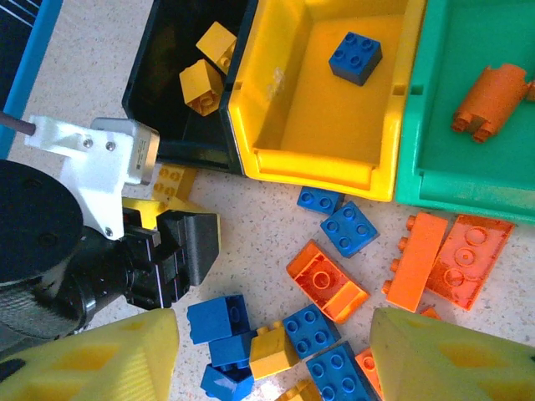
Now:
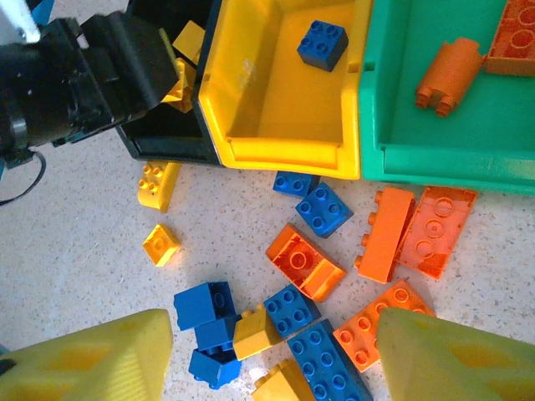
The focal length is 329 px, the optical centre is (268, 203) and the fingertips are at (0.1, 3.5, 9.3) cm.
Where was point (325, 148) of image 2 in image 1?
[359, 168]
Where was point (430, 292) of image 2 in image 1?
[457, 322]
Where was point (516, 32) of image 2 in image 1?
out of view
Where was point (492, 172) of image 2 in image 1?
[531, 205]
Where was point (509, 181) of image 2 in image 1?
out of view
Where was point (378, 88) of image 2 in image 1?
[424, 114]
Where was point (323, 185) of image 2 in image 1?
[350, 205]
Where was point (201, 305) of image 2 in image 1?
[216, 319]
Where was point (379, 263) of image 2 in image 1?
[408, 290]
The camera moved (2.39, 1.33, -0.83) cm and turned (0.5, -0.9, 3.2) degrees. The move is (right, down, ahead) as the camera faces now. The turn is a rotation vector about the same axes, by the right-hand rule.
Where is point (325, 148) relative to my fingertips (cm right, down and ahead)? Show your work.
Match in image 1: (359, 168)
Lens distortion: small
Without the rotation = (359, 168) rotated by (-0.5, 0.9, -3.2) degrees = (362, 166)
Disparity in x = 362 − 325 = 37 px
Pixels from centre = 362 − 268 = 94 px
Depth = (focal length × move right − pixels from centre × move ahead) / disparity = (329 × 2.39 − 94 × (-0.83)) / 37 = (786.31 − (-78.02)) / 37 = 864.33 / 37 = 23.4 cm
Right of the camera = (x − centre x) × depth / focal length = (325 − 268) × 23.4 / 329 = 4.1 cm
Down from the camera = (y − centre y) × depth / focal length = (148 − 203) × 23.4 / 329 = -3.9 cm
Offset = (right, down, depth) − fingertips = (4.1, -3.9, 23.4) − (0.1, 3.5, 9.3) = (4.0, -7.4, 14.1) cm
If I closed now, would that point be between the fingertips? no
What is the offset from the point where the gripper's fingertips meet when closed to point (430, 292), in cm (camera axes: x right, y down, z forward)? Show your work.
Match in image 1: (457, 322)
Lens distortion: small
Without the rotation = (457, 322) rotated by (-0.5, 0.9, -3.2) degrees = (471, 315)
Disparity in x = 471 − 430 = 41 px
Pixels from centre = 471 − 268 = 203 px
Depth = (focal length × move right − pixels from centre × move ahead) / disparity = (329 × 2.39 − 203 × (-0.83)) / 41 = (786.31 − (-168.49)) / 41 = 954.8 / 41 = 23.3 cm
Right of the camera ≈ 11.6 cm
Down from the camera ≈ 6.4 cm
Offset = (right, down, depth) − fingertips = (11.6, 6.4, 23.3) − (0.1, 3.5, 9.3) = (11.5, 2.9, 14.0) cm
If I closed now, would that point be between the fingertips? no
